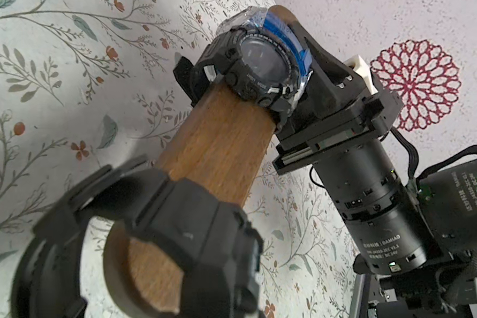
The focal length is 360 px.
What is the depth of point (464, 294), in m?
0.268
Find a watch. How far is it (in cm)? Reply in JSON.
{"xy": [256, 54], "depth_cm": 22.1}
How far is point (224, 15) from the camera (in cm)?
45.7
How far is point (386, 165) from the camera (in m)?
0.271
